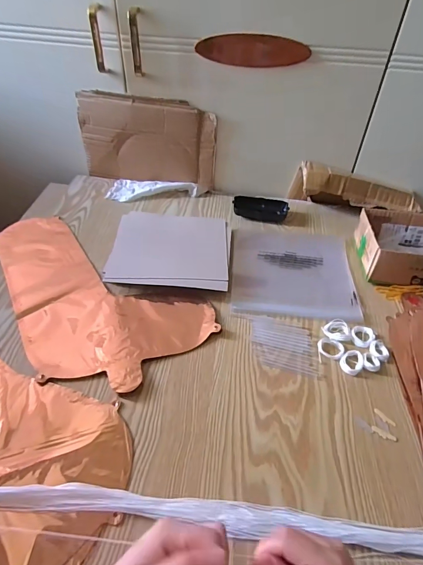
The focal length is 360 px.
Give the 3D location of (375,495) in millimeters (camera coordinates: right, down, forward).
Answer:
(172, 222, 379)

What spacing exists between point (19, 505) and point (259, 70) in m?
0.709

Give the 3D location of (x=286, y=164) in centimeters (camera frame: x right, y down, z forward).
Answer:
(16.0, -25.1, 74.6)

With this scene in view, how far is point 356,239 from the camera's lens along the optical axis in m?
0.649

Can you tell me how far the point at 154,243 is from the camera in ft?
2.090

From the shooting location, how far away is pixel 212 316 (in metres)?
0.529

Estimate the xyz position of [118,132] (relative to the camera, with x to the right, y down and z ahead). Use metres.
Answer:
(-0.192, -0.313, 0.733)

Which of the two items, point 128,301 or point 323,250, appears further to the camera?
point 323,250

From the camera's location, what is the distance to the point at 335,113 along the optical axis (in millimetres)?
670

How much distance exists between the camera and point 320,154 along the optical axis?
72.5 centimetres

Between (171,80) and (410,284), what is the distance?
0.555m

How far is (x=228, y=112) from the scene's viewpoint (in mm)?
676

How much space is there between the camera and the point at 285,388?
46.1cm

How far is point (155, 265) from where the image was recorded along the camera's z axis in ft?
1.988

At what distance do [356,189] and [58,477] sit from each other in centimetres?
68.1

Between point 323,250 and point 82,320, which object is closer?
point 82,320

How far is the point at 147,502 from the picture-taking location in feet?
1.183

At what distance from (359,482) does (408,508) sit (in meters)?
0.049

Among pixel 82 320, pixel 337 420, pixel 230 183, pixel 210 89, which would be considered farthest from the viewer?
pixel 230 183

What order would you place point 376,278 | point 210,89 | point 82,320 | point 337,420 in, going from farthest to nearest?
point 210,89
point 376,278
point 82,320
point 337,420

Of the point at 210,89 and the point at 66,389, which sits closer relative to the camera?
the point at 66,389

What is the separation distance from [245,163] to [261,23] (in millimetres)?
257

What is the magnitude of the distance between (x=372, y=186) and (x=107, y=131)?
557 mm
